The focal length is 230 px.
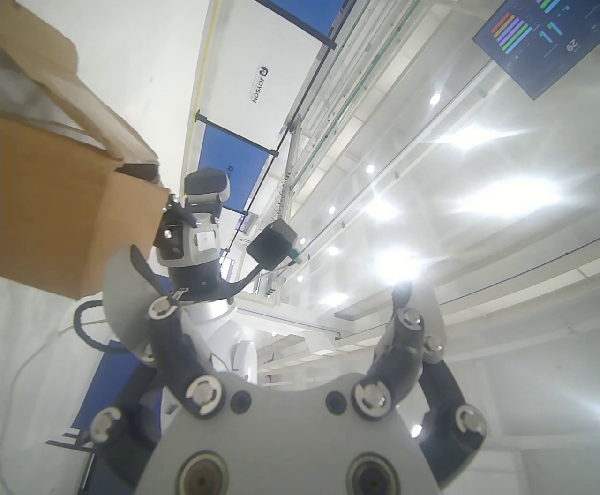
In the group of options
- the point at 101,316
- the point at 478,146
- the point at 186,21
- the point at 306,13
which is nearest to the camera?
the point at 186,21

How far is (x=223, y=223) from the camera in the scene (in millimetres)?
4631

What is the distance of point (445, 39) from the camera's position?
134.91 inches

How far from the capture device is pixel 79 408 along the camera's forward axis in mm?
415

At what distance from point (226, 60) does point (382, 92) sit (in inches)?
139.07

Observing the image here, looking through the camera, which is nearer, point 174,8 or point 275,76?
point 174,8

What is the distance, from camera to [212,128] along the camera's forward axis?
10.407 feet

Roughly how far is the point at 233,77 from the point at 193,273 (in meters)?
3.253

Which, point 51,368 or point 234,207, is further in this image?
point 234,207

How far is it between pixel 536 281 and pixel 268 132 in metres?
4.717

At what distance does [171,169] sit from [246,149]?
3113 mm

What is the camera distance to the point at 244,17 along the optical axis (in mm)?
2201

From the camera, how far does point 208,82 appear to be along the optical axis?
2.735m

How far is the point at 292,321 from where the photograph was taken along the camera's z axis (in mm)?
7598

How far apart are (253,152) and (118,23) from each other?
3445 millimetres

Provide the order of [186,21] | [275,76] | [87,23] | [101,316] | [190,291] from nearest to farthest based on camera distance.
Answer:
1. [87,23]
2. [190,291]
3. [186,21]
4. [101,316]
5. [275,76]

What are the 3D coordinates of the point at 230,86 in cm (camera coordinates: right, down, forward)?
(-76.1, -201.5, 272.8)

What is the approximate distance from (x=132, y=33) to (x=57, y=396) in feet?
1.598

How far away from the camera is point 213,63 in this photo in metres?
2.565

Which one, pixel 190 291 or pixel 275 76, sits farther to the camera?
pixel 275 76

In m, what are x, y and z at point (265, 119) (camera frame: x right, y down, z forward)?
(-0.357, -1.717, 2.970)

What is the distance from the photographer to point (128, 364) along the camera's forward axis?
0.518 metres

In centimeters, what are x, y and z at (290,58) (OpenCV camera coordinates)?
(-1.6, -210.2, 241.7)
